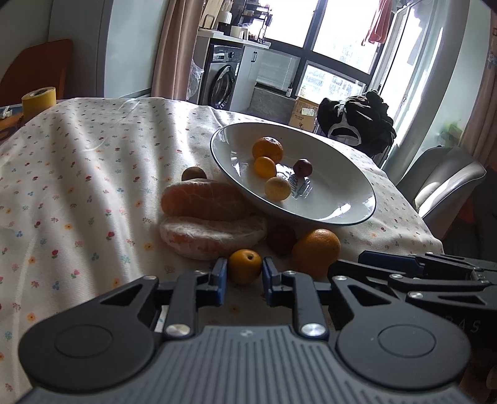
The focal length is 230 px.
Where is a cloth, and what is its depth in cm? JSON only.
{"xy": [366, 129], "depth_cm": 99.2}
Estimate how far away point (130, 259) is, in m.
0.150
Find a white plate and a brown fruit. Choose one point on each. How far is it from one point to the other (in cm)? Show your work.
White plate: at (337, 194), depth ~ 28.6 cm
Brown fruit: at (282, 239), depth ~ 19.4 cm
Offset across the image ~ 10.0 cm
Depth offset = 28.6 - 19.4 = 9.2 cm
Distance = sqrt(offset across the image**2 + depth offset**2) = sqrt(10.0**2 + 9.2**2) = 13.6 cm
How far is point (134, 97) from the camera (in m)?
0.918
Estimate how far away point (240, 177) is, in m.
0.253
